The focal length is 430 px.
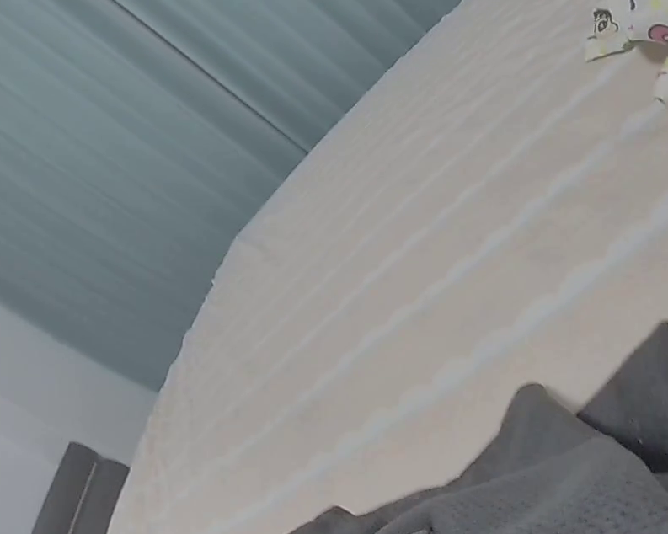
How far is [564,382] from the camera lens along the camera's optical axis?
15.6 cm

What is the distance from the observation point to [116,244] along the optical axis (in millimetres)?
1892

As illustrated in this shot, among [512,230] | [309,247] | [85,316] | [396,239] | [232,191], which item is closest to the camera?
[512,230]

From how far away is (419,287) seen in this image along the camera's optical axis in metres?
0.300

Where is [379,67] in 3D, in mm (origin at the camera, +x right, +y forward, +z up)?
(135, 1427, 678)

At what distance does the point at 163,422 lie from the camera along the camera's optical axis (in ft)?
2.520

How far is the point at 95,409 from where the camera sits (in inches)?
82.13

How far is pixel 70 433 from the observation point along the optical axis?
1.934 meters

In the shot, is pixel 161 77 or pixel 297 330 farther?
pixel 161 77

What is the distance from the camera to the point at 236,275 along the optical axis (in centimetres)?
98.5

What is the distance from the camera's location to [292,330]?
0.460 m

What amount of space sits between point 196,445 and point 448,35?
0.838 meters

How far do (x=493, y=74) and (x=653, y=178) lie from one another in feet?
1.063

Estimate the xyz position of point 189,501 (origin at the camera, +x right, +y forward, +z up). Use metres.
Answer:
(-0.164, 0.431, -0.245)

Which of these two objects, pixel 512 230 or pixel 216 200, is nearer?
pixel 512 230

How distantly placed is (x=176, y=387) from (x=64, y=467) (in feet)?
4.860

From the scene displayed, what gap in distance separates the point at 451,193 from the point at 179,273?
1797 millimetres

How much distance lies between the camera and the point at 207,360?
72.9 cm

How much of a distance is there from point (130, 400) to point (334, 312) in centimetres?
226.4

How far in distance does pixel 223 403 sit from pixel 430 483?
1.258ft

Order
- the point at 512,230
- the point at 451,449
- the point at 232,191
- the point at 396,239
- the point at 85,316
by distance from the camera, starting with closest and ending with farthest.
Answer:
the point at 451,449 → the point at 512,230 → the point at 396,239 → the point at 232,191 → the point at 85,316

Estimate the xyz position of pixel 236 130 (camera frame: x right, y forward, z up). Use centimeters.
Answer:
(-36.3, 158.8, 49.5)

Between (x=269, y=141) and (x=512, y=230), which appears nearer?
(x=512, y=230)
